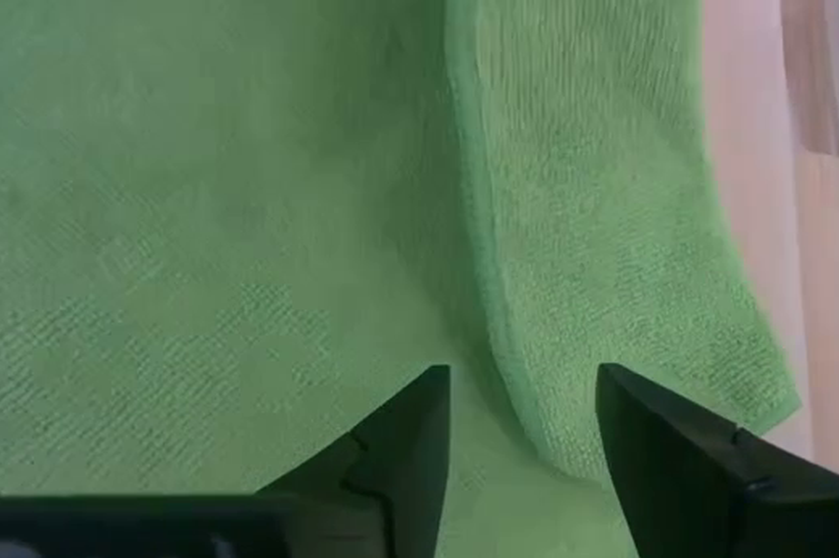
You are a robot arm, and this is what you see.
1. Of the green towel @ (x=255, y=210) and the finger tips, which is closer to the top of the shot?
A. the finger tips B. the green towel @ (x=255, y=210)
B
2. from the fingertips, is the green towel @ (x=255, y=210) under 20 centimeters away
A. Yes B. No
A
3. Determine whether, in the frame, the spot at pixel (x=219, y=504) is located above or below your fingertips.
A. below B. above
A
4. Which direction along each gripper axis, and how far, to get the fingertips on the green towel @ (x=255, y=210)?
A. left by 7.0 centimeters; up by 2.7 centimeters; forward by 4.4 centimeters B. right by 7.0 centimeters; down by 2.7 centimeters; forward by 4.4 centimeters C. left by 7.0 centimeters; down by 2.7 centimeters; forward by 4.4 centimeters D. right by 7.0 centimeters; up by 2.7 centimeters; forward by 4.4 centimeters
A
